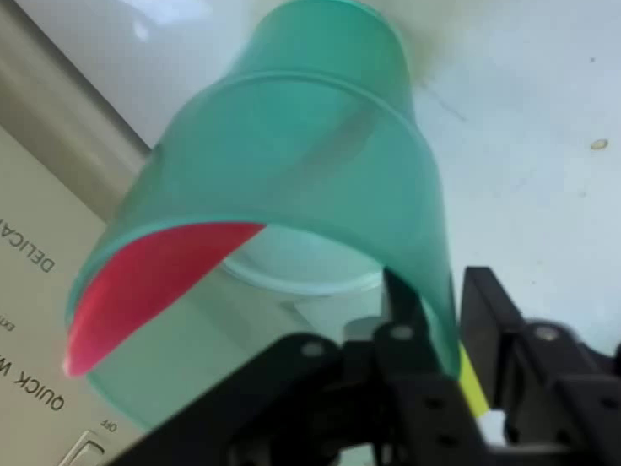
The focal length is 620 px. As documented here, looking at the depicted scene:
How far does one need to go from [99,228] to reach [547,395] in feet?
0.708

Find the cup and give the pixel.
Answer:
(321,155)

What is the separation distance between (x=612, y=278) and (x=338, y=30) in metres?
0.184

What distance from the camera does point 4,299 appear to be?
239 millimetres

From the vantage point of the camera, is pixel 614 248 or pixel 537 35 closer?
pixel 537 35

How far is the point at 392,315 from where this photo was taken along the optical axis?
0.138 m

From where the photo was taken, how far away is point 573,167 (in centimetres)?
25.4

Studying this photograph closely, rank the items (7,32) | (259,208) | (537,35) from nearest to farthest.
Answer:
(259,208) → (537,35) → (7,32)

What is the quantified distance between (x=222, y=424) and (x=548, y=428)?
5.6cm

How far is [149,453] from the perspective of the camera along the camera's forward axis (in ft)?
0.301

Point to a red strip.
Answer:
[151,289]

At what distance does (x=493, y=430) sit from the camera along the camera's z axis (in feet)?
1.234

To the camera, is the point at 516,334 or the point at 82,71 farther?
the point at 82,71

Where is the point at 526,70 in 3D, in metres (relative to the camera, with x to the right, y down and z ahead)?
(0.081, -0.061, 0.231)

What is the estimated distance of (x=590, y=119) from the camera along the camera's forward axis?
240 millimetres

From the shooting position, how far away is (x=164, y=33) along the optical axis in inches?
9.40

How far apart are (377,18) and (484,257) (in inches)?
4.92

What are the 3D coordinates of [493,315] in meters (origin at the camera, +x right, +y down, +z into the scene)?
(0.043, 0.019, 0.143)

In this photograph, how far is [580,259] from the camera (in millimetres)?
284
